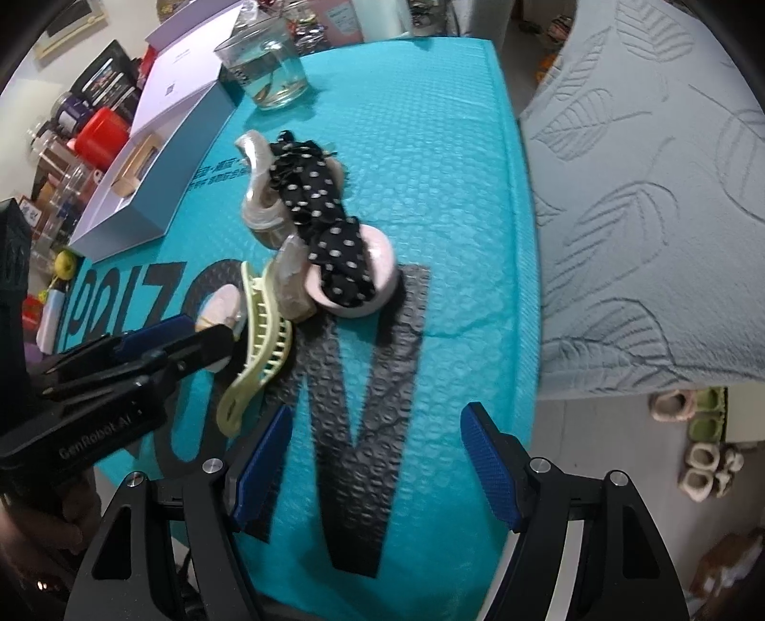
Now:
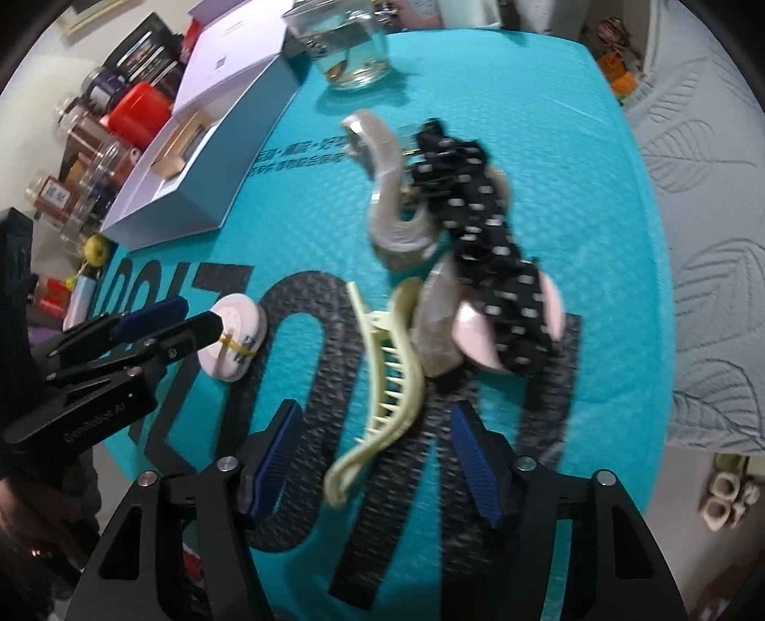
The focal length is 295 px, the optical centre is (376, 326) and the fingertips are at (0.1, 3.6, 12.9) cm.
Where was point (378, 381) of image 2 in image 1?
[253, 329]
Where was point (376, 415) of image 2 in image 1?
[251, 354]
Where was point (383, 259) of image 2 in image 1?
[261, 239]
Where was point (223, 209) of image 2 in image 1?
[167, 219]
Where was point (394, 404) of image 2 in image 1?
[260, 344]
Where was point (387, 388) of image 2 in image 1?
[258, 333]
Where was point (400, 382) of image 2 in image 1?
[265, 327]
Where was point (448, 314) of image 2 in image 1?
[297, 271]
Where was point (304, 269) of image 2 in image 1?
[220, 258]
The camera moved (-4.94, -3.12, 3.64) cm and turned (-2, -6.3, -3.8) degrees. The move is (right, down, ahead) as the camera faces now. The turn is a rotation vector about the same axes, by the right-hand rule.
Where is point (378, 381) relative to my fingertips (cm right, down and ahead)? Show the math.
In image 1: (253, 329)
Lens distortion: too large to triangulate
Estimated depth ≈ 12.2 cm
Right of the camera = (x - centre x) × depth / focal length = (378 - 376) × 12.2 / 295 = 0.1 cm
Down from the camera = (y - centre y) × depth / focal length = (381 - 326) × 12.2 / 295 = 2.3 cm
From the fingertips = (right, down, depth) - fingertips = (0.1, 2.3, 12.2) - (0.1, 3.6, 12.9) = (0.0, -1.3, -0.7) cm
Between the fingers? maybe
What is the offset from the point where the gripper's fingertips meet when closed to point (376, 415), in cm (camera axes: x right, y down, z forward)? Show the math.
In image 1: (251, 354)
Lens distortion: too large to triangulate
Estimated depth ≈ 11.8 cm
Right of the camera = (x - centre x) × depth / focal length = (376 - 376) × 11.8 / 295 = 0.0 cm
Down from the camera = (y - centre y) × depth / focal length = (415 - 326) × 11.8 / 295 = 3.6 cm
From the fingertips = (right, down, depth) - fingertips = (0.0, 3.6, 11.8) - (0.1, 3.6, 12.9) = (-0.1, 0.0, -1.1) cm
Between the fingers? yes
